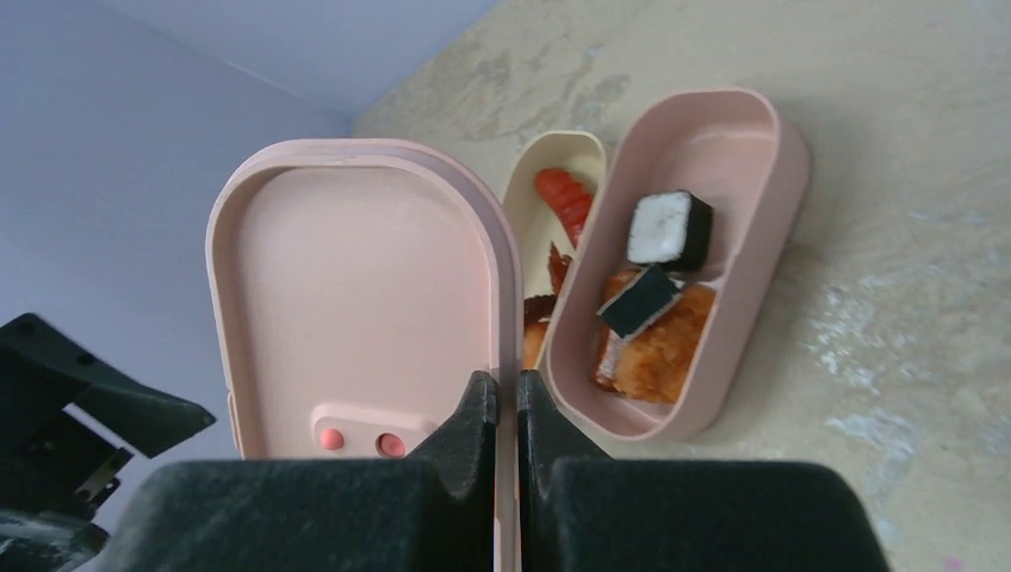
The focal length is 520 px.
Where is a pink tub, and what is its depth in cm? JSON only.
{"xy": [738, 178], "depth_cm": 29.1}
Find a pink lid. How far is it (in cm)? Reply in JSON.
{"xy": [358, 274], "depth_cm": 15.6}
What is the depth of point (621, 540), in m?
0.031
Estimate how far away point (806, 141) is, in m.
0.267
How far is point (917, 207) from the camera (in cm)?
22.3
